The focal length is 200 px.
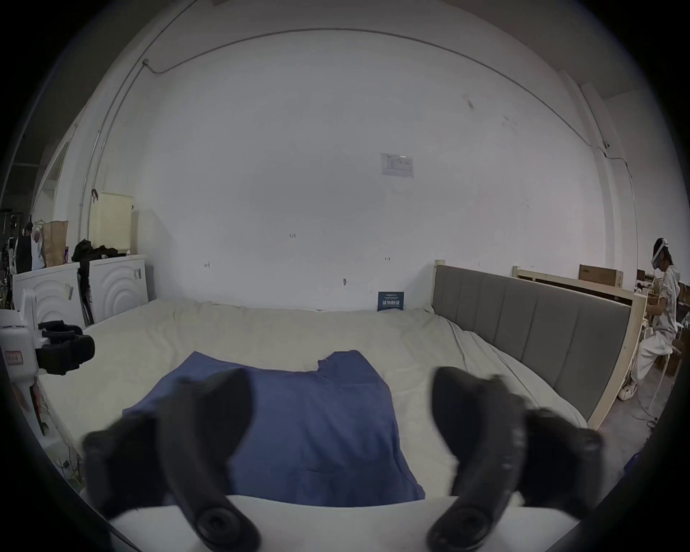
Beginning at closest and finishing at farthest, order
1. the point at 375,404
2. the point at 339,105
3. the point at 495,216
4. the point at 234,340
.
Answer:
the point at 375,404, the point at 234,340, the point at 339,105, the point at 495,216

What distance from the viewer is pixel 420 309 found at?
1.256m

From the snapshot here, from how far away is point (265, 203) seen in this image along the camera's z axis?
1220 mm

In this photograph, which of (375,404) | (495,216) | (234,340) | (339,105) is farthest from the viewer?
(495,216)

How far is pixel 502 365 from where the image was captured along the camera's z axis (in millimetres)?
497

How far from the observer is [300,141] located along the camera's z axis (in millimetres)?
1173

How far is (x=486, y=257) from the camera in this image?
134.5 cm

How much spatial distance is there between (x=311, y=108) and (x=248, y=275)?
4.185 feet

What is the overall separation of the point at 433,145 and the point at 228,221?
5.151ft

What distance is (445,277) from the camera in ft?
3.580

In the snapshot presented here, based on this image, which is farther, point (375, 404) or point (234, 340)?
point (234, 340)

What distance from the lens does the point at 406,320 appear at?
1063 mm

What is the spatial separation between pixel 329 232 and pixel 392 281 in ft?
1.706

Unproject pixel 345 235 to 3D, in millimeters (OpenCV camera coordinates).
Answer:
(6, -258, 1275)

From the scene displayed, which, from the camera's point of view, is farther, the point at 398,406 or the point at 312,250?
the point at 312,250

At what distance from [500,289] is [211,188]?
69.89 inches

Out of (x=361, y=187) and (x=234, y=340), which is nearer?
(x=234, y=340)

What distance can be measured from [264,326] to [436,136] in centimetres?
171.1

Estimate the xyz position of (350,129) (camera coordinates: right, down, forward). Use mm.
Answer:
(41, -1017, 1177)

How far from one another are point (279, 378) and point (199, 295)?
1.168 meters

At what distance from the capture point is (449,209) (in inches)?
50.58

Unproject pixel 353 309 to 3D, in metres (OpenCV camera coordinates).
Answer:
(0.058, 0.217, 1.332)

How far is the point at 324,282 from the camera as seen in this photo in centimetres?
130.1
